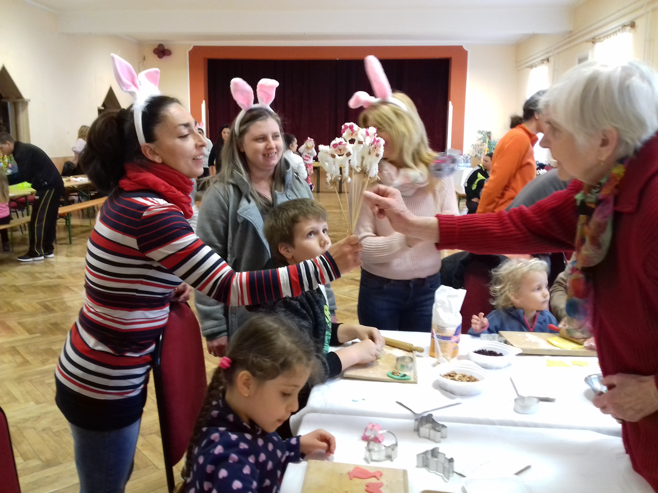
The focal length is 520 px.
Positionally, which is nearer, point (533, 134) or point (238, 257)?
point (238, 257)

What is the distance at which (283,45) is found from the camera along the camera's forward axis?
11258 mm

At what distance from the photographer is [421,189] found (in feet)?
6.86

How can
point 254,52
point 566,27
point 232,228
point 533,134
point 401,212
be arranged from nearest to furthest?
1. point 401,212
2. point 232,228
3. point 533,134
4. point 566,27
5. point 254,52

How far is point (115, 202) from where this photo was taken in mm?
1293

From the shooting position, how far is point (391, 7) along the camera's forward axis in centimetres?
901

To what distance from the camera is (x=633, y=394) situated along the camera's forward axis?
3.21ft

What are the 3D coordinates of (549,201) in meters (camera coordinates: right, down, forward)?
(0.57, -0.12, 1.36)

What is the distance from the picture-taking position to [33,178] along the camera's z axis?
6160 millimetres

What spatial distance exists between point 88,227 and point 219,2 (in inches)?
168

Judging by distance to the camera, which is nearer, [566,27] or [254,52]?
[566,27]

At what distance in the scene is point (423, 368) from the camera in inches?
63.8

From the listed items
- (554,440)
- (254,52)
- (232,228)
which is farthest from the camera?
(254,52)

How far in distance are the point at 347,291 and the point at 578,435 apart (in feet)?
12.4

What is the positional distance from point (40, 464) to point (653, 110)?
2.57 m

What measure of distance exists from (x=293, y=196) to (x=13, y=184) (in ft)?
18.4

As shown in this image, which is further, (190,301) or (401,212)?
(190,301)

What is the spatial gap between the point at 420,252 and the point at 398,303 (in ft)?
0.74

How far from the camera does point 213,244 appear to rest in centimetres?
190

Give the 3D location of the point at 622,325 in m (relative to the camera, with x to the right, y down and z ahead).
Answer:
(0.57, 0.15, 1.01)

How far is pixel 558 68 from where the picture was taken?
358 inches

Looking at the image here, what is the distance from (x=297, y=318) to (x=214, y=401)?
458 millimetres

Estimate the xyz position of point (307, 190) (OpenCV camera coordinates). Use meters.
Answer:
(-0.09, -0.24, 2.24)
